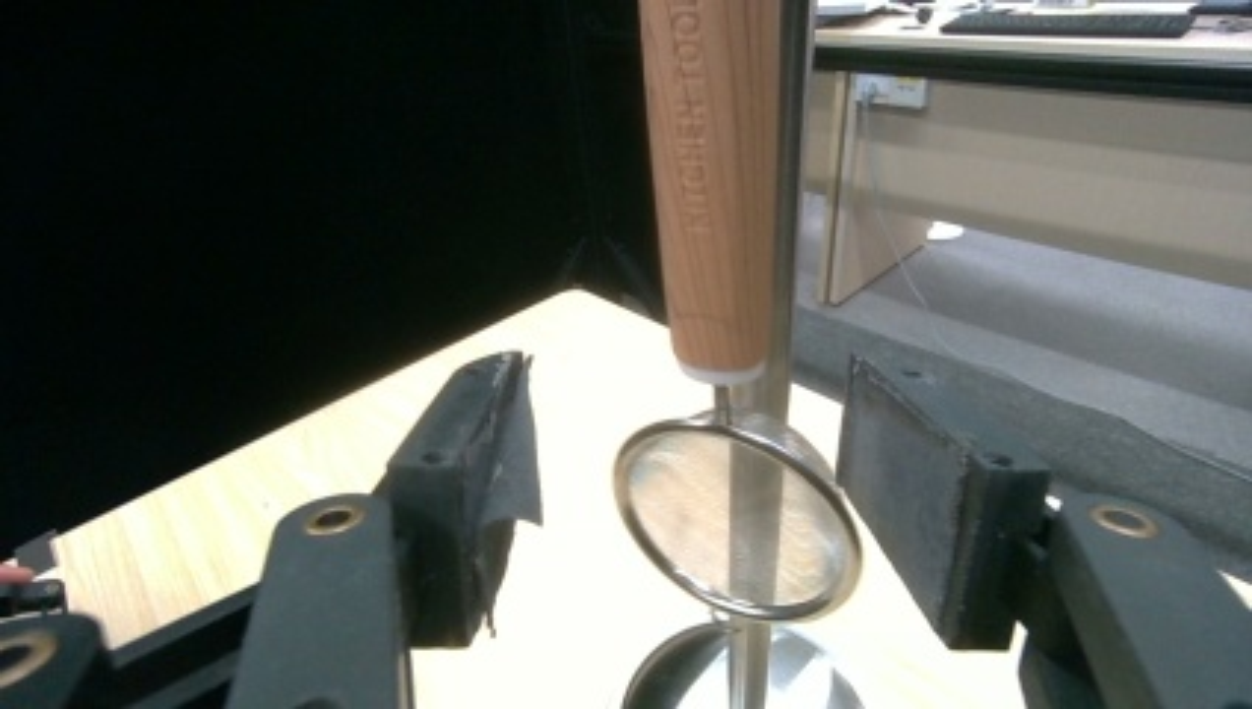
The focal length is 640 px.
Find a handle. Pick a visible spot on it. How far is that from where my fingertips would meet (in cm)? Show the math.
Where the fingertips would meet: at (675, 403), depth ≈ 11.2 cm
Handle: at (710, 36), depth ≈ 10.3 cm
Ahead = object depth - fingertip depth = 10.3 - 11.2 = -0.9 cm
Right of the fingertips ≈ 0.5 cm
Down from the fingertips ≈ -6.0 cm
Straight-line distance = √(ahead² + right² + down²) = √((-0.9)² + 0.5² + (-6.0)²) = 6.1 cm
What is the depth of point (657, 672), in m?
0.361
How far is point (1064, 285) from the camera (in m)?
2.010
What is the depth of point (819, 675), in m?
0.355
